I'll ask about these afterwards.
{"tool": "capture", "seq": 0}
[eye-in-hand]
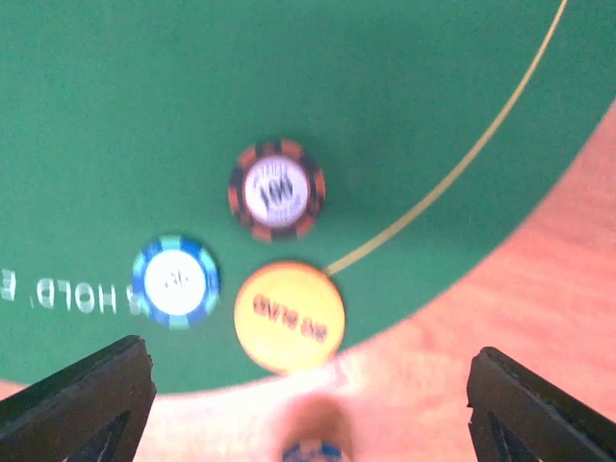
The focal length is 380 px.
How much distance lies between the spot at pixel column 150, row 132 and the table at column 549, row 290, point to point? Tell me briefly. 18.9 centimeters or so.
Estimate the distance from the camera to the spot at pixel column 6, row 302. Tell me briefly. 17.6 centimeters or so.
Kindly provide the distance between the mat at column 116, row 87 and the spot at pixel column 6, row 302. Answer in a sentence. It's about 11.4 centimeters.
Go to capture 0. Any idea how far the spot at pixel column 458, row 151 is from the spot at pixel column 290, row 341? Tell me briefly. Approximately 11.0 centimeters.
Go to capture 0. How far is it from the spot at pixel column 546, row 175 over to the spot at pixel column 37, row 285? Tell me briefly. approx 23.4 centimeters
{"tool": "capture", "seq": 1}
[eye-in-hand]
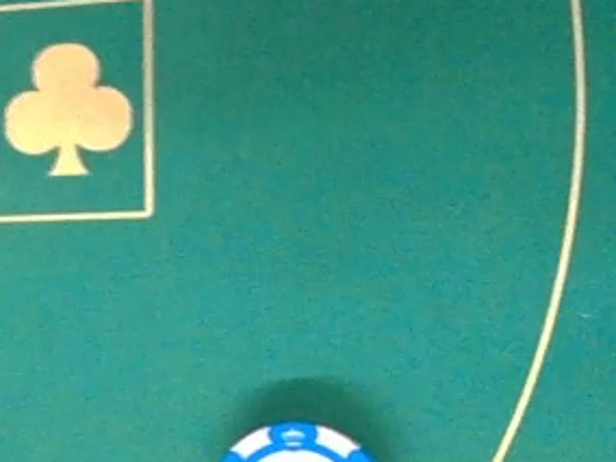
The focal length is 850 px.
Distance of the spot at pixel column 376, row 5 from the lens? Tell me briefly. Close to 20.7 centimeters.
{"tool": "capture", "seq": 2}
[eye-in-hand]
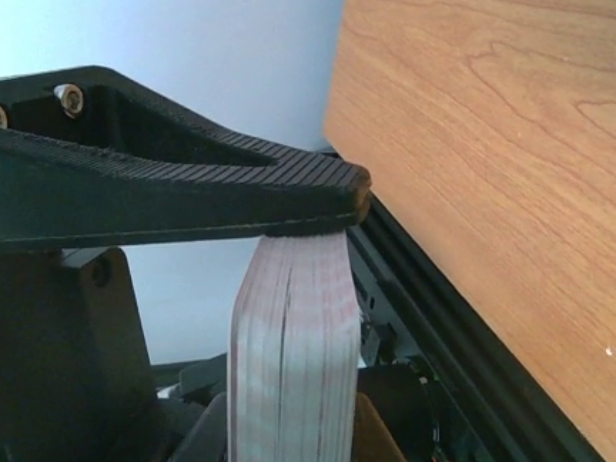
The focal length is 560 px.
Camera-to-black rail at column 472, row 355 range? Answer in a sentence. I'd say 31.8 centimeters.
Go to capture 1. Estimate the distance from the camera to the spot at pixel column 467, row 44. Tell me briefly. Looks like 20.6 centimeters.
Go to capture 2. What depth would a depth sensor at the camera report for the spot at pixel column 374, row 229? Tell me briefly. About 43.5 centimeters from the camera.
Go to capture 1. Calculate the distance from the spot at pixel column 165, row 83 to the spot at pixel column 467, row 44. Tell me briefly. Just about 7.1 centimeters.
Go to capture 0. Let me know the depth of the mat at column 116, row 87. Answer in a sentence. It's 16.3 centimeters away.
